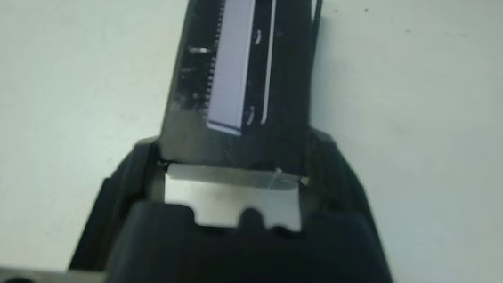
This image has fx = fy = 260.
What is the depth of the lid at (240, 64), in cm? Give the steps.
Actual span ≈ 5.4 cm
Opposite edges: (176, 61), (310, 69)
Span in pixels = √((310 − 176)² + (69 − 61)²) = 134 px
Distance from the camera = focal length × actual span ÷ span in pixels = 260 × 5.4 ÷ 134 = 10.5 cm
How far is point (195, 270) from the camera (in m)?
0.046
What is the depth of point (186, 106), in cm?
10.0
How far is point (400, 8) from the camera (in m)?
0.180
